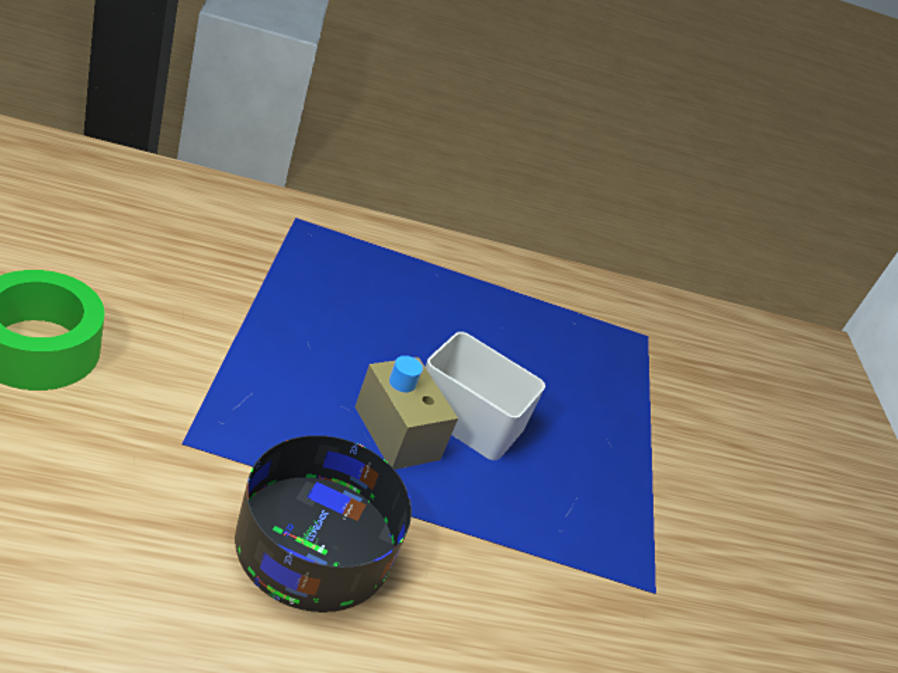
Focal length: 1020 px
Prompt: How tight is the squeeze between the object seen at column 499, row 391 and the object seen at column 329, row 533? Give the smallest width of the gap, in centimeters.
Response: 13.6

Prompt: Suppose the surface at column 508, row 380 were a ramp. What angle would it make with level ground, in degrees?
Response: 90

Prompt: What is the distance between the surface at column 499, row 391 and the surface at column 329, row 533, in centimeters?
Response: 26.7

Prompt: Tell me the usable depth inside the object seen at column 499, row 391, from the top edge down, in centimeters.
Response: 5.9

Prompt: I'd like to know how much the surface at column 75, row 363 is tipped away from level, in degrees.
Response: 90

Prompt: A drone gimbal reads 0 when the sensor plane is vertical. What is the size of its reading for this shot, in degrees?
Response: 38

